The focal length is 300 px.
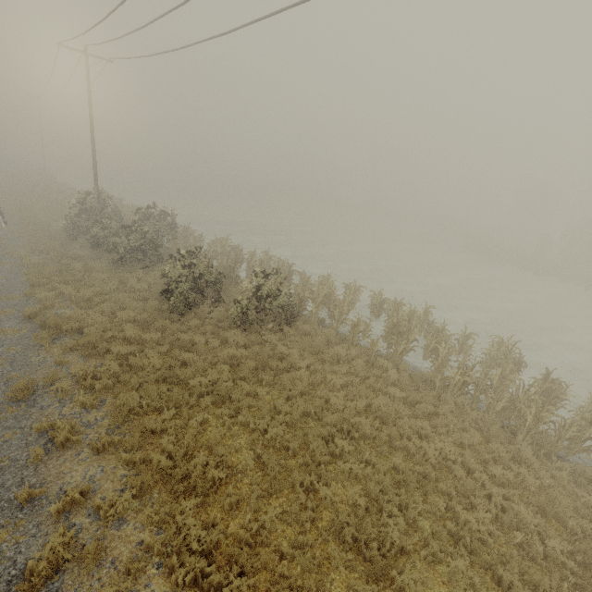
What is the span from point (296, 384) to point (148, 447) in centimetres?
461

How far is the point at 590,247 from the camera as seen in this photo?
109 ft

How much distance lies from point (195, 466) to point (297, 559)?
9.61ft

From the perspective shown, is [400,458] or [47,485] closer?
[47,485]

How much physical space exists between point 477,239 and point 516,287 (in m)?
18.5

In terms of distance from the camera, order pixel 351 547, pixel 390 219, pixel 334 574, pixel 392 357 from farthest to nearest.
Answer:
pixel 390 219 > pixel 392 357 > pixel 351 547 > pixel 334 574

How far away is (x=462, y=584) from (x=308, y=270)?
19784 millimetres

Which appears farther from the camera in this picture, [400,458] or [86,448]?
[400,458]

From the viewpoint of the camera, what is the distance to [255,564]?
520 centimetres

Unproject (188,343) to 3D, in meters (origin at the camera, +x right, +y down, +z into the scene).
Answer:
(-3.99, 1.77, 10.97)

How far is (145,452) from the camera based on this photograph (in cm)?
730

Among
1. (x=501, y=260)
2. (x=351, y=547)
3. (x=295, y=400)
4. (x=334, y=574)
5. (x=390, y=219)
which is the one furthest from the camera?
(x=390, y=219)

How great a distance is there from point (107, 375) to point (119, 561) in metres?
5.22

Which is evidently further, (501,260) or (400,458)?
(501,260)

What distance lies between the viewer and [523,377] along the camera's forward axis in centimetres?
1332

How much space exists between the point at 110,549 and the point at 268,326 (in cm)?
856

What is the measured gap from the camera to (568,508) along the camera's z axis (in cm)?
746

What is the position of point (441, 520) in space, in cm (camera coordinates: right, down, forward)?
(336, 517, 682)

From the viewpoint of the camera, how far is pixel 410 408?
10086 millimetres

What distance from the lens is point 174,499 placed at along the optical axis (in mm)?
6391
